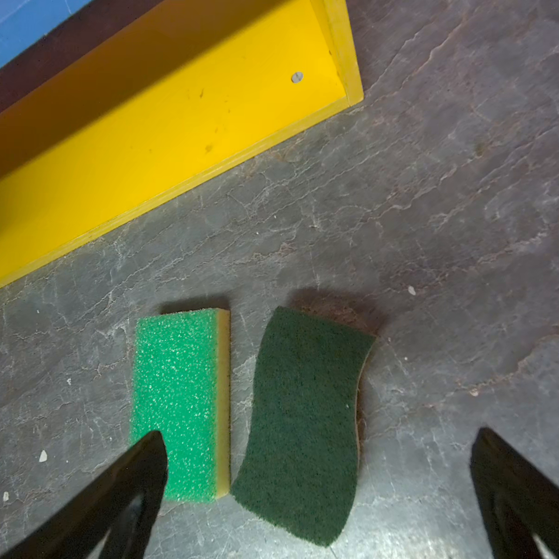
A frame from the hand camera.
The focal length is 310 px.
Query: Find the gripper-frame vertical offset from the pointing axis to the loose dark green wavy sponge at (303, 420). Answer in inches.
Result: The up/down move of the end effector in its own frame that lines it up with the loose dark green wavy sponge at (303, 420) is 2.6in down.
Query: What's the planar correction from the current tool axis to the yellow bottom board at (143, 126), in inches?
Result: To center the yellow bottom board at (143, 126) on the tool axis, the gripper moves 6.0in to the left and 2.7in up.
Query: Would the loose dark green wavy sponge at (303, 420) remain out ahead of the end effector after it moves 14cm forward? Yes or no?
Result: no
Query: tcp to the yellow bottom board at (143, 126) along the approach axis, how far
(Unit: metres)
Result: Measured along the approach axis, the fingertips are short of the yellow bottom board at (143, 126) by 0.256m.
